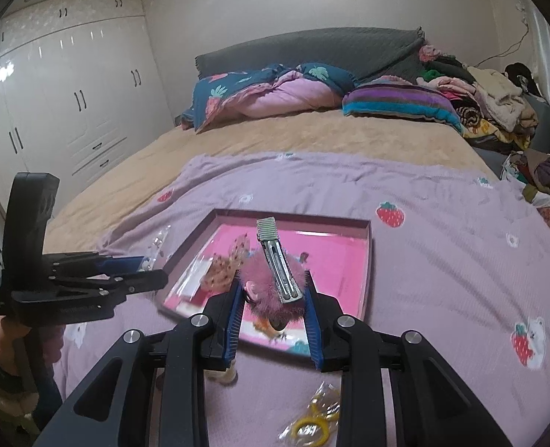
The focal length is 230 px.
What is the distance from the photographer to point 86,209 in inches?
29.62

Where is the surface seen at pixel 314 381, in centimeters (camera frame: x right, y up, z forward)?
(4.4, -17.5, 20.6)

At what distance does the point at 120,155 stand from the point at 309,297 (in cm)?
264.0

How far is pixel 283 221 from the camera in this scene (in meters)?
0.409

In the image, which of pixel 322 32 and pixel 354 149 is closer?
pixel 354 149

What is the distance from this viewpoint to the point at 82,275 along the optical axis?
15.9cm

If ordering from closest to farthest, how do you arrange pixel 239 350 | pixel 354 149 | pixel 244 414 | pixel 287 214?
1. pixel 244 414
2. pixel 239 350
3. pixel 287 214
4. pixel 354 149

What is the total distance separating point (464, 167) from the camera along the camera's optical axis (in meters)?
0.490

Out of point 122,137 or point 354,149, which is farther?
point 122,137

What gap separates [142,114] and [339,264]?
2.798 metres

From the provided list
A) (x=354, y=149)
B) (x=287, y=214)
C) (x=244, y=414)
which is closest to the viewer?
(x=244, y=414)

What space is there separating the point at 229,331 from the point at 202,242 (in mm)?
365

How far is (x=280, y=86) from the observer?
1139mm

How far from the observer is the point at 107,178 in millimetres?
1040

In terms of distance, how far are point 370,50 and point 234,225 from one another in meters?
1.863

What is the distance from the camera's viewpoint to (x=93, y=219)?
2.127 ft

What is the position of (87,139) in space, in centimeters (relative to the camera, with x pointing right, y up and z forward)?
(-184.6, 82.7, 155.4)

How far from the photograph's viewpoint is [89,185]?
5.471 ft

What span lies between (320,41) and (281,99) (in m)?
0.968

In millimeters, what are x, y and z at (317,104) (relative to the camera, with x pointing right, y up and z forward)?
(240, 661, 1132)

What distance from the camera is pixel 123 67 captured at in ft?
5.516

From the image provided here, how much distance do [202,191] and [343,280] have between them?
0.425 metres

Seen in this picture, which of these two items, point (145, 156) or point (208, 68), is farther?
point (208, 68)
